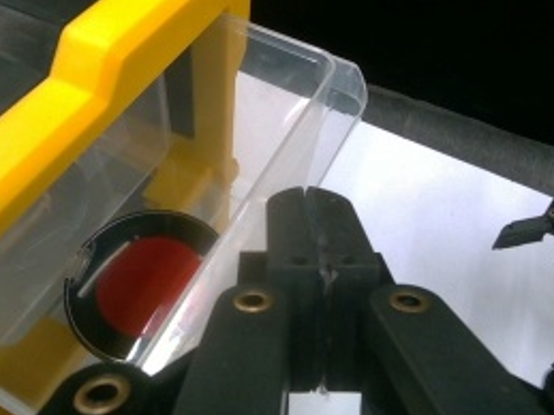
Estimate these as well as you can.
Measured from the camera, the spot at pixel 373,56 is 1.53 meters away.
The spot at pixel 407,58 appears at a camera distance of 1.49 meters.
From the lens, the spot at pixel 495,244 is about 0.36 meters away.
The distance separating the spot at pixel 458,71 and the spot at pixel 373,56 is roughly 0.27 meters.
